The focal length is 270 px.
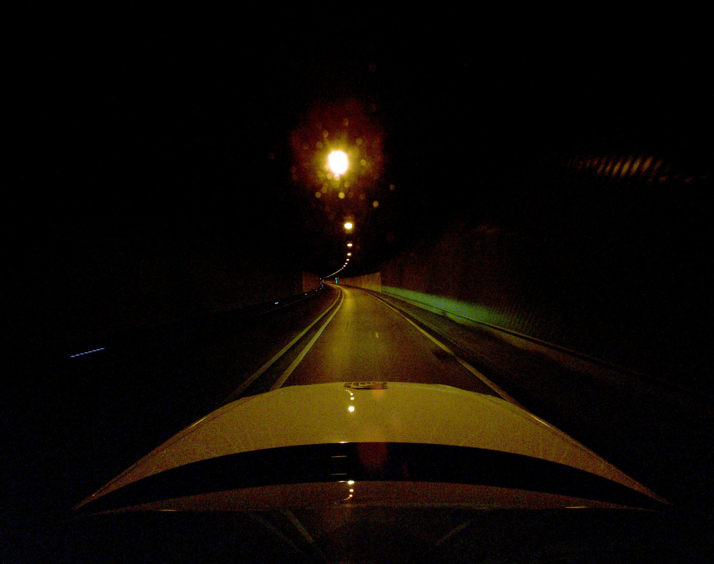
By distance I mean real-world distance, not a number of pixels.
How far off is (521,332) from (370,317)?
21.3ft

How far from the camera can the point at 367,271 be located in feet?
164

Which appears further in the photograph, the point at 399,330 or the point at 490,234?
the point at 399,330

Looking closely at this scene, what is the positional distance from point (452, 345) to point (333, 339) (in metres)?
2.98

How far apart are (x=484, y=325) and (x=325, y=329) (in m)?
4.67

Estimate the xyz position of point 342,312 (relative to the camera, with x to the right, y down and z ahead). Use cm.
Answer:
(-98, 158, 1323)

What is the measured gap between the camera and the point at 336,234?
18910 millimetres

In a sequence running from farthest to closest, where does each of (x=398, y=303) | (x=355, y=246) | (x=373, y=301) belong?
(x=355, y=246), (x=373, y=301), (x=398, y=303)

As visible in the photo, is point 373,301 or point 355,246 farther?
point 355,246

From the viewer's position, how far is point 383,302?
63.4 ft

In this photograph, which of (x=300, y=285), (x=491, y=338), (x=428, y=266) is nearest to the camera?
(x=491, y=338)

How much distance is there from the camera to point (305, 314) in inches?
500

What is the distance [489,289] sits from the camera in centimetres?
671

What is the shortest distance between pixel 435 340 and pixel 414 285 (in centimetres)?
916

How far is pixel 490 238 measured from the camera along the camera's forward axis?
6678 millimetres

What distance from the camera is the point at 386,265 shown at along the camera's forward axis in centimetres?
2841

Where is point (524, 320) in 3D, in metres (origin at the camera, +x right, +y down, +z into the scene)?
(3.20, 0.77, 5.24)

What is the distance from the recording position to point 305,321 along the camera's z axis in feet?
34.2

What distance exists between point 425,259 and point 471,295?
5.77 meters

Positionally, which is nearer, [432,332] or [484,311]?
[484,311]

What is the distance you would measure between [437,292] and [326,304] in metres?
8.71

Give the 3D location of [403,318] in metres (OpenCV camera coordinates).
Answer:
(1.66, 1.50, 10.69)

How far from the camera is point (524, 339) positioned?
537cm
